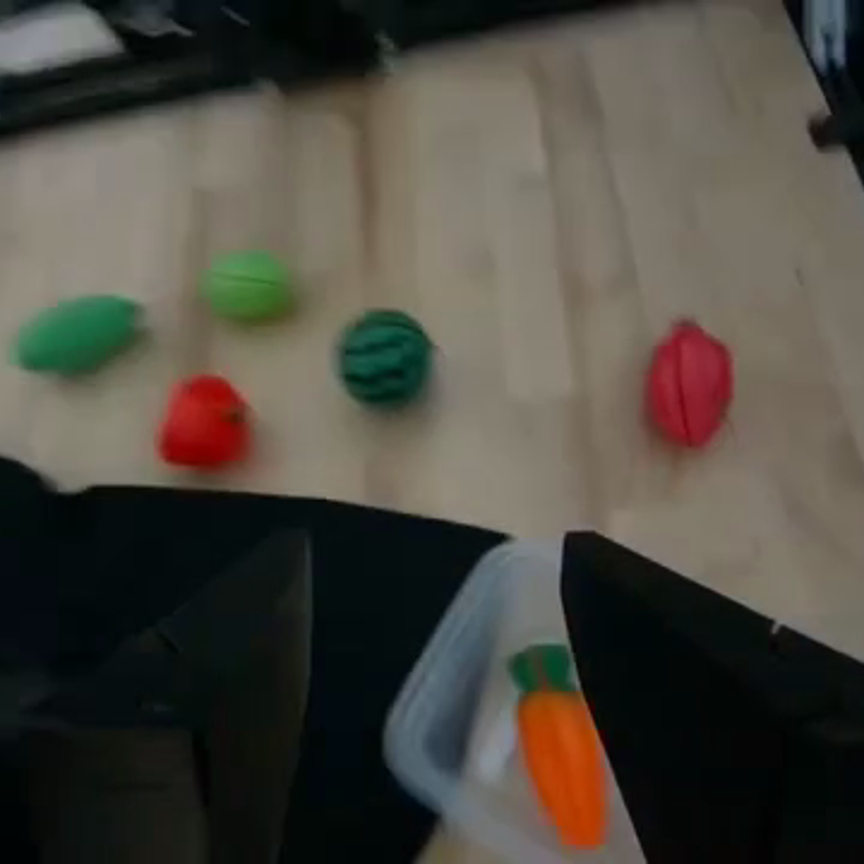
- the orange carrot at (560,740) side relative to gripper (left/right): Right.
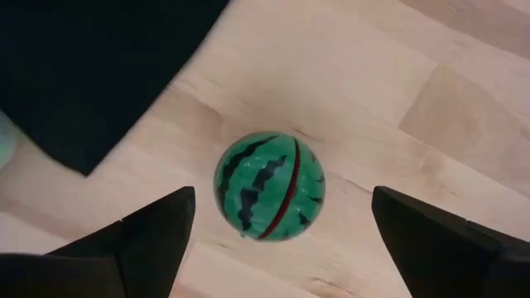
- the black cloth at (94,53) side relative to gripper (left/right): Left.
